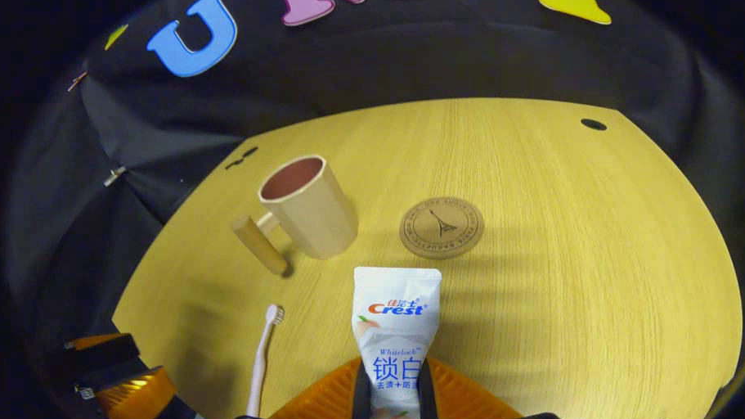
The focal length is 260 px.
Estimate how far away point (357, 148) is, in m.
0.423
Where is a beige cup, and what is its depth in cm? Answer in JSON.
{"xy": [301, 192], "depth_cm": 20.5}
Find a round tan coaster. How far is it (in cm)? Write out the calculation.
Position in the image: (442, 223)
Edge pixels: (401, 227), (483, 227)
Apparent size = 483 − 401 = 82 px
Physical size ≈ 8.4 cm
Depth = focal length × physical size ÷ apparent size = 260 × 8.4 ÷ 82 = 26.6 cm
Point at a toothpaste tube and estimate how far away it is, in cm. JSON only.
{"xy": [395, 290], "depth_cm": 14.4}
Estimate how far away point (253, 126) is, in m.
0.626
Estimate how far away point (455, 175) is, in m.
0.308
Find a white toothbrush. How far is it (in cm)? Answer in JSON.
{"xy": [276, 313], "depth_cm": 23.1}
